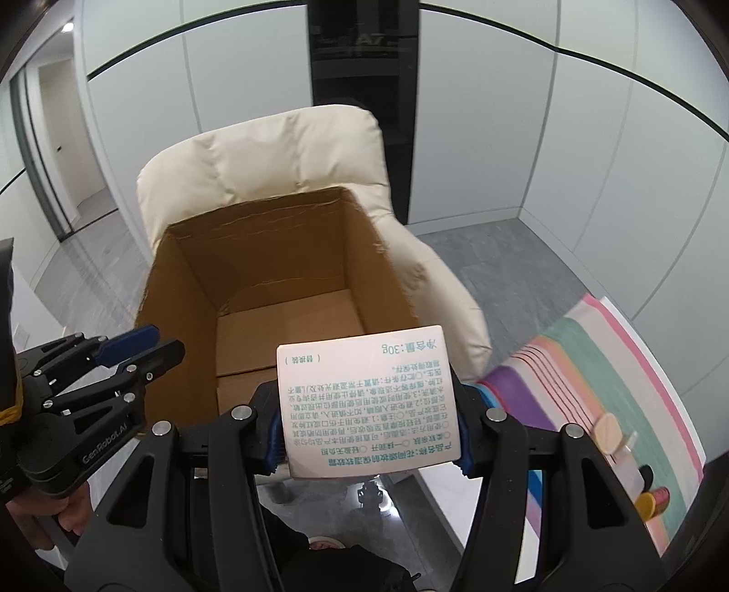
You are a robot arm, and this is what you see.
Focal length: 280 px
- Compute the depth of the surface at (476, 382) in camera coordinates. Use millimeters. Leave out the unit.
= 375
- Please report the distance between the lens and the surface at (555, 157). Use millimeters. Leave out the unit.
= 1051
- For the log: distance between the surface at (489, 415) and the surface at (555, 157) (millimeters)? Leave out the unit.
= 1498
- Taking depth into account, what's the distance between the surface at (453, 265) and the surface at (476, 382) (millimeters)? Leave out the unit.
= 880
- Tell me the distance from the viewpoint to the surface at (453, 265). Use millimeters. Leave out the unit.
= 1193
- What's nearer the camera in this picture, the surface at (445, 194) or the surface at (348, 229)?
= surface at (348, 229)
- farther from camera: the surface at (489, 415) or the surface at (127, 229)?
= surface at (127, 229)
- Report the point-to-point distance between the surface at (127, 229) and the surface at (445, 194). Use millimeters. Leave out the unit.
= 2199
